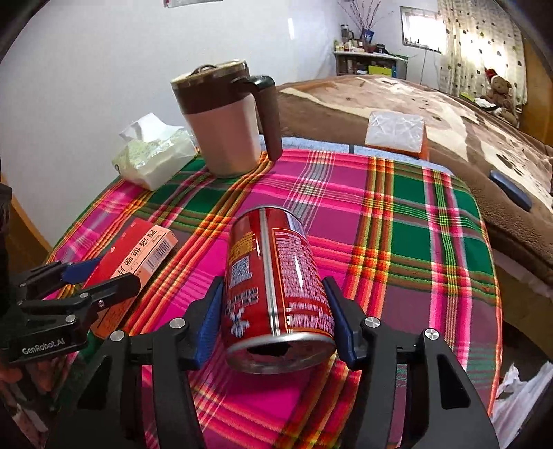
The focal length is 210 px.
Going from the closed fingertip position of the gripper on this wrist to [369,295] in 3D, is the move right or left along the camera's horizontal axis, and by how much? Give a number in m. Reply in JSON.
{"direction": "right", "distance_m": 0.064}

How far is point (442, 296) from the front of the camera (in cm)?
11.0

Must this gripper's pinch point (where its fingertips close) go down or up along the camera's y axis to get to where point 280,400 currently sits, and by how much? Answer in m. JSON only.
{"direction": "down", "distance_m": 0.058}

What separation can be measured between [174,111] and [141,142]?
1019 mm

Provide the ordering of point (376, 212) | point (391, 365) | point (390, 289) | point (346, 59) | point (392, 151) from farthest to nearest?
point (346, 59), point (392, 151), point (376, 212), point (390, 289), point (391, 365)

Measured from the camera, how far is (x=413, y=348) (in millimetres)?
61

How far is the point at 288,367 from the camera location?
91 millimetres

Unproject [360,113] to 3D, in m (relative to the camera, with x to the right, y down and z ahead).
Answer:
(0.258, -0.335, 0.510)

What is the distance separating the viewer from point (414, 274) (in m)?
0.129

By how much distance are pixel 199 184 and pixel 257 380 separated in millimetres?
223

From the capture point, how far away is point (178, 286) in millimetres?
153

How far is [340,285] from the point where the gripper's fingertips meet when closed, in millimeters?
47

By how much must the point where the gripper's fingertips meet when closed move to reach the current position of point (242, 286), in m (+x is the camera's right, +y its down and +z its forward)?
(-0.014, -0.011, -0.037)

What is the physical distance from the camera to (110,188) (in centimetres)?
31.9

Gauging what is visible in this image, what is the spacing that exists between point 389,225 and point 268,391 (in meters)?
0.156

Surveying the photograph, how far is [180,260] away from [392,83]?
1.457 metres

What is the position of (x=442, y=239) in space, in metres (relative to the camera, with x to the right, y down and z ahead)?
(0.149, 0.009, 0.141)

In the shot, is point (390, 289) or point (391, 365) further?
point (390, 289)

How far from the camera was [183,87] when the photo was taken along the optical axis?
167 mm

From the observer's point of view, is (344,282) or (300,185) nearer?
(344,282)

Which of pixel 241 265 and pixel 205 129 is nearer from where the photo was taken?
pixel 241 265

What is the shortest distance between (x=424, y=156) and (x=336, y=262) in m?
0.223

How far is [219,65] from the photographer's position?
0.181m

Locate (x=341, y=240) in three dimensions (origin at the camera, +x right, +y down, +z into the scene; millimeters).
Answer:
(55, 8, 162)

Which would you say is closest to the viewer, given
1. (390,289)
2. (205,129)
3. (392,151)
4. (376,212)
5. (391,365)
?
(391,365)

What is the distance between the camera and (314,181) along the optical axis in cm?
21.7

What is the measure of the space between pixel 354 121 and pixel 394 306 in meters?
0.492
